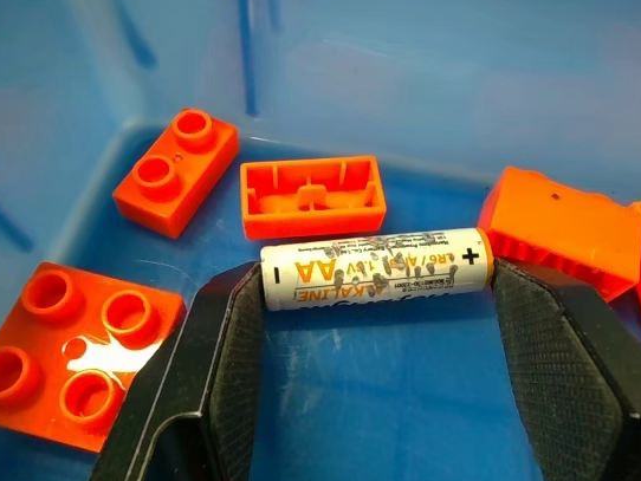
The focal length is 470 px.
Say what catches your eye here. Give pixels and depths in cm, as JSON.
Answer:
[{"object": "AA battery", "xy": [373, 274], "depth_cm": 10.5}]

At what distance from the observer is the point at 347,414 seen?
0.103 m

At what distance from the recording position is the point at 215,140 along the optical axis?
128 millimetres

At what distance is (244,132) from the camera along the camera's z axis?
0.142 m

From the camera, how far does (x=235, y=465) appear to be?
0.067 m

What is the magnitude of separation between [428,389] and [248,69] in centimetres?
9.5

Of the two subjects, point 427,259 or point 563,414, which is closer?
point 563,414

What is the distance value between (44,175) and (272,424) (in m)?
0.081

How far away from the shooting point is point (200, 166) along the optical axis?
123 mm

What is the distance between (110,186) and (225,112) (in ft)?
0.131

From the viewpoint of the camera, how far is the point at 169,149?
0.125 m

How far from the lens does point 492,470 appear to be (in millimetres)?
98

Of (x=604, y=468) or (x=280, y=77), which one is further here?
(x=280, y=77)

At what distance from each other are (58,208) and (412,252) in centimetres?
8.9

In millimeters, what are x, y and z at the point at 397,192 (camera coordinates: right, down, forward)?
(22, -14, 134)

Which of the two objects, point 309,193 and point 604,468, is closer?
point 604,468

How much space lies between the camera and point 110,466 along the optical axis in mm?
55

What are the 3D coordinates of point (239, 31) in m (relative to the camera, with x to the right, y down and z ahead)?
(-0.021, -0.054, 0.120)
